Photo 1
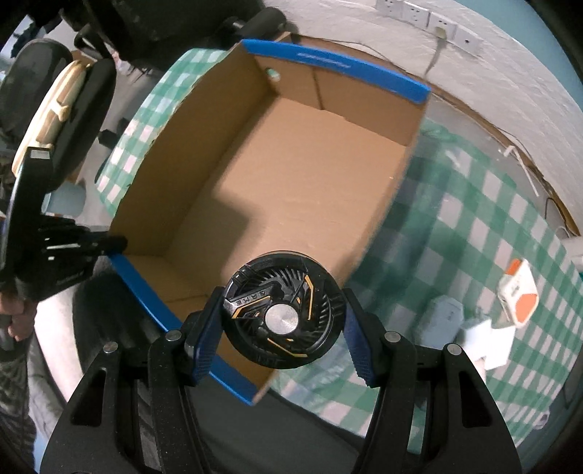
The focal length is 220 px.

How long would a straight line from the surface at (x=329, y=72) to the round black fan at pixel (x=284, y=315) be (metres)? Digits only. 0.23
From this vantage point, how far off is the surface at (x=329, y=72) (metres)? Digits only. 0.18
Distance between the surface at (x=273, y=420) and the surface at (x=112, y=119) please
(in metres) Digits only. 1.78
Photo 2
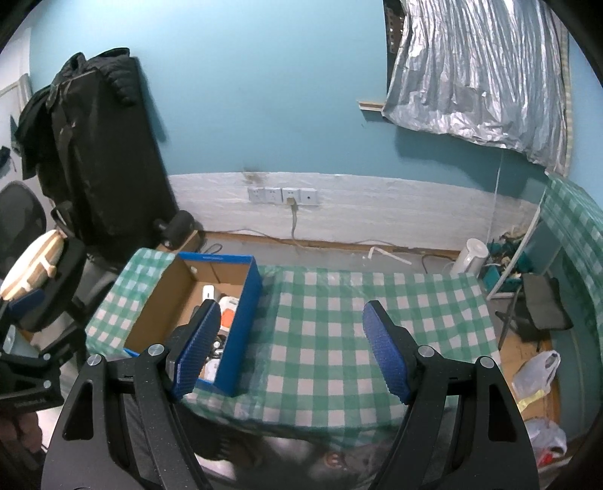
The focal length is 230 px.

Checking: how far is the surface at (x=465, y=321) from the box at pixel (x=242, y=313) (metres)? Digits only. 0.54
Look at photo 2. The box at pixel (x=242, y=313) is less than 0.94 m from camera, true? yes
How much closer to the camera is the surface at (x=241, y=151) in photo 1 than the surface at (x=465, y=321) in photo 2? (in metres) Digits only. 0.15
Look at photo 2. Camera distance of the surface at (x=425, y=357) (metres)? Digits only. 0.07
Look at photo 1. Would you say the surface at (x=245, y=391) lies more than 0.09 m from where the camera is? yes
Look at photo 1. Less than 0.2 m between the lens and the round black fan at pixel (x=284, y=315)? yes
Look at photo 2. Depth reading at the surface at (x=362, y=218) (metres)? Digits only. 1.07
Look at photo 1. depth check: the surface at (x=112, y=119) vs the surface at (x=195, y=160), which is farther surface at (x=112, y=119)
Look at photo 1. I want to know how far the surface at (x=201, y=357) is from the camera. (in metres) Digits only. 0.07
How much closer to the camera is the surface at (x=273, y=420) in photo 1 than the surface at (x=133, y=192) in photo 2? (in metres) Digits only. 0.48
